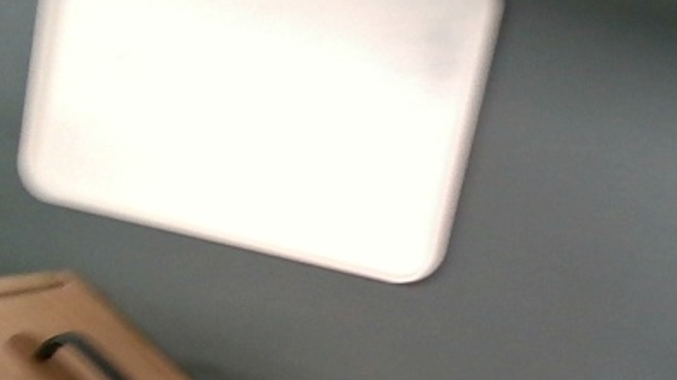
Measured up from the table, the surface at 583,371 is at 0 centimeters.
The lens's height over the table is 57 centimeters.
